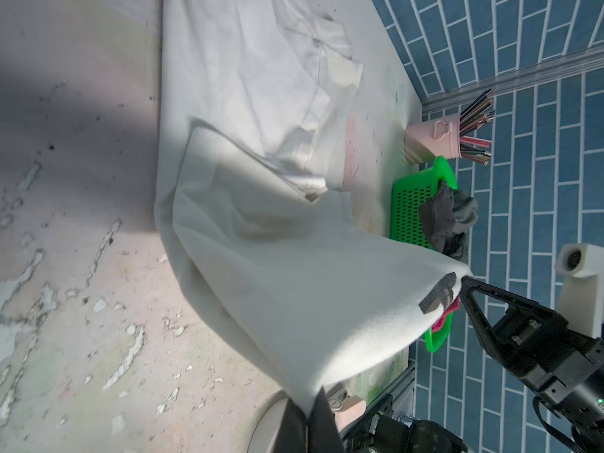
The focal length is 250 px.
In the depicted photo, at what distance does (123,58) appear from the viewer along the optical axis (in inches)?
7.02

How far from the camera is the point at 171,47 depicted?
0.661 feet

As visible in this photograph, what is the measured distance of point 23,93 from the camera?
142 millimetres

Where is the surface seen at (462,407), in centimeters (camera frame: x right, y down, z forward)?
(43.6, 46.0, 64.8)

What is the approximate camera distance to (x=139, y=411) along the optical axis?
0.583ft

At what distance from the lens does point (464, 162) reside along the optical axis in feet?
2.395

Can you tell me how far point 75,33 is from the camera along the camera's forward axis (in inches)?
6.30

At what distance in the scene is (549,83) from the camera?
0.646 m

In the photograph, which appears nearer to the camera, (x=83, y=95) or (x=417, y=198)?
(x=83, y=95)

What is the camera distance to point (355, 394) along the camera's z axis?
0.447 metres

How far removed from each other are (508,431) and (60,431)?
0.869 metres

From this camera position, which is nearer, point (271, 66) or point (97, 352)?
point (97, 352)

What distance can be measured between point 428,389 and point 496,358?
0.609m

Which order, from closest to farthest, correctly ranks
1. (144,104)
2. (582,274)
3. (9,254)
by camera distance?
(9,254), (144,104), (582,274)

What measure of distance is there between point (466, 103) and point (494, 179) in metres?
0.230

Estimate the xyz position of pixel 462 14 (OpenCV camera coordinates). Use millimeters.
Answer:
(326, -399, 544)

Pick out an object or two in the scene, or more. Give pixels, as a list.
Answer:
- cloth (305, 366)

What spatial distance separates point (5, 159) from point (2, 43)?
54 mm
